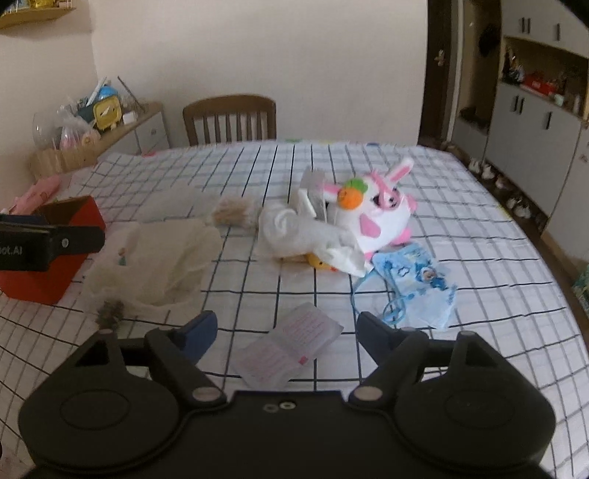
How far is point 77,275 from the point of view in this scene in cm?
31.3

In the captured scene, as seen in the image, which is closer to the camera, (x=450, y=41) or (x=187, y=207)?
(x=187, y=207)

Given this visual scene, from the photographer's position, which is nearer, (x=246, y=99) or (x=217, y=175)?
(x=217, y=175)

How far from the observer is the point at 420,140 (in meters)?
2.525

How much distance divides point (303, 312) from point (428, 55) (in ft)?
10.052

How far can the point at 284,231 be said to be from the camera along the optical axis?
1.021 ft

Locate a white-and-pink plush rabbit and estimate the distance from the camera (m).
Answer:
(376,217), 0.268 m

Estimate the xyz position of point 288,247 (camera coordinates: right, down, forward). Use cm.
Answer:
(0.0, -0.5, 30.4)

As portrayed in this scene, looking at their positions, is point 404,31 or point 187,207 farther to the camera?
point 404,31

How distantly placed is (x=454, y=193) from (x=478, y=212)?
6.2 centimetres

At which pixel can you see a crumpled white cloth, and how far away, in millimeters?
(306, 232), 291 millimeters

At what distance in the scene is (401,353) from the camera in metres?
0.076

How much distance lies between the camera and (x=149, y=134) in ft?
3.312

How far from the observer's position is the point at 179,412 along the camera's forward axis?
49 mm

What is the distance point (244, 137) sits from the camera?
1.176 metres

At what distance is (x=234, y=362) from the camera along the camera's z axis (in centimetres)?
22.5

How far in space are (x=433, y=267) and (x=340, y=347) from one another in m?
0.152

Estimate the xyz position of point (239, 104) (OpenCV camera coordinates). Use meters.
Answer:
(-0.205, -0.621, 1.034)

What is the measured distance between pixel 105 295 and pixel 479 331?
37.7cm
